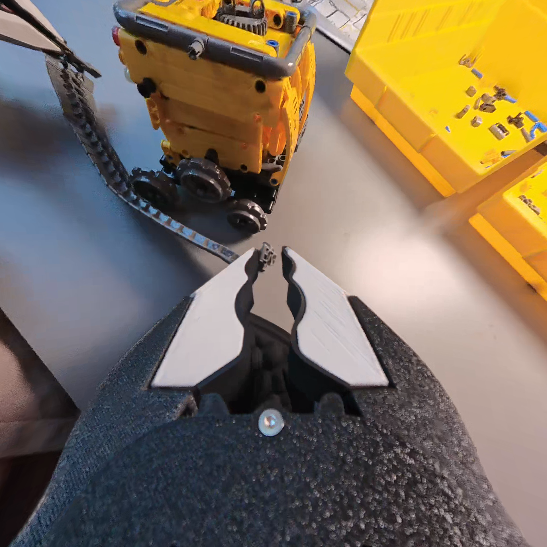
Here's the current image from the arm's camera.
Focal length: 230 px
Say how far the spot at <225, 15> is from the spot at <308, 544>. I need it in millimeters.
209 mm
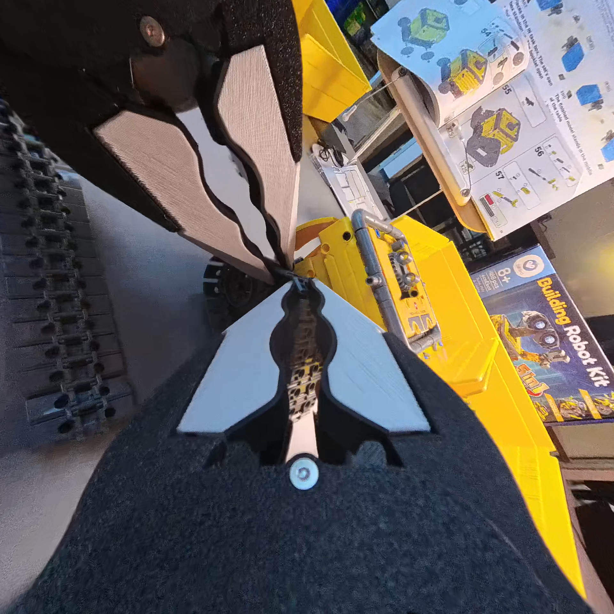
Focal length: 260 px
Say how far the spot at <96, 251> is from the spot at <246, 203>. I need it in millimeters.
156 mm
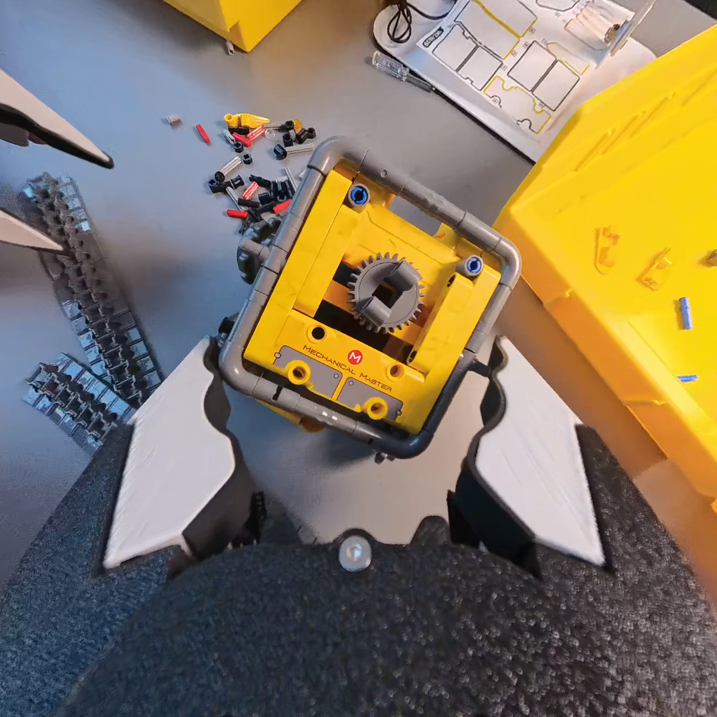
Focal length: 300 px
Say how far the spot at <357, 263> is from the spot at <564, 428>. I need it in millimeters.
84 mm
